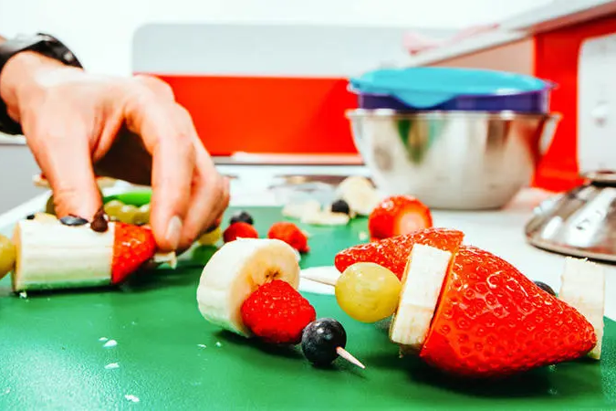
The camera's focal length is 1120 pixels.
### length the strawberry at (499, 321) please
roughly 4.5 cm

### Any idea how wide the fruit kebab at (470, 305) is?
roughly 3.7 cm

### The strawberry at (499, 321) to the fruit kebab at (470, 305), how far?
roughly 0.9 cm

